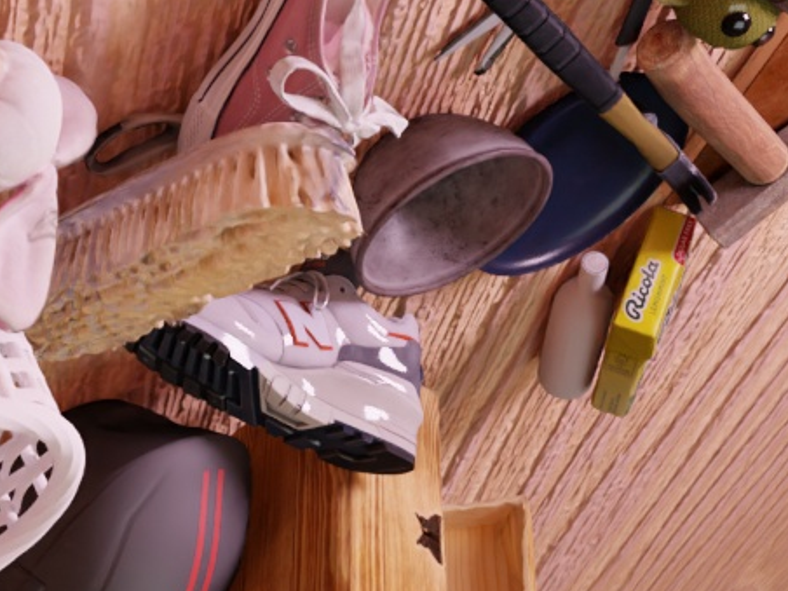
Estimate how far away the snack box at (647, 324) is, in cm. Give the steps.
Edges: (680, 212), (603, 412)
True size: about 18.4 cm
Apparent size = sqrt((680 - 603)^2 + (412 - 212)^2) = 214 px
Focal length: about 1600 px
Distance = focal length * true size / apparent size = 1600 * 18.4 / 214 = 137.6 cm
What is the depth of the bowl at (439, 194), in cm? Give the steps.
Edges: (351, 183), (552, 183)
True size: about 13.1 cm
Apparent size = 552 - 351 = 201 px
Distance = focal length * true size / apparent size = 1600 * 13.1 / 201 = 104.3 cm
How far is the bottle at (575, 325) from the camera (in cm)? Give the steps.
Edges: (597, 250), (556, 398)
True size: about 13.1 cm
Apparent size = sqrt((597 - 556)^2 + (398 - 250)^2) = 154 px
Distance = focal length * true size / apparent size = 1600 * 13.1 / 154 = 136.1 cm
